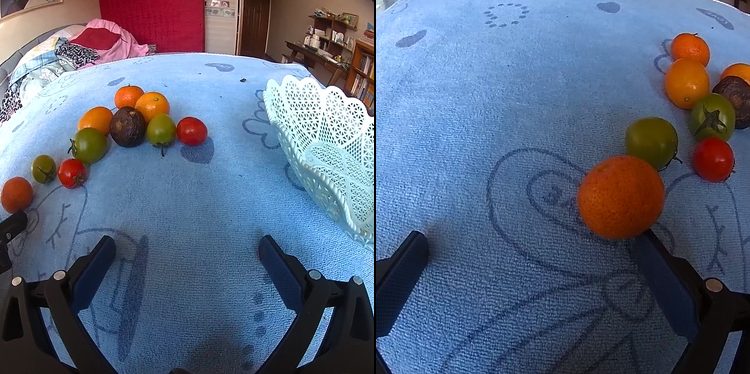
Along the viewing direction, how far away is the tangerine at pixel <621, 196>, in millimetres? -> 97
Which is at a greater distance from the camera, the dark brown fruit at pixel <737, 101> or the green tomato at pixel <652, 142>? -> dark brown fruit
Which is nearest the camera out of the point at <609, 292> and the blue towel at pixel <451, 119>? -> point at <609, 292>
Is the red tomato at pixel <712, 159> or the point at <582, 117> the nearer one? -> red tomato at pixel <712, 159>
I want to know how far the point at <548, 207> is from the camera. [millimetres] -> 125
Estimate the distance that separates the red tomato at pixel <712, 159> and the tangerine at pixel <621, 196>. [millimetres] -> 74
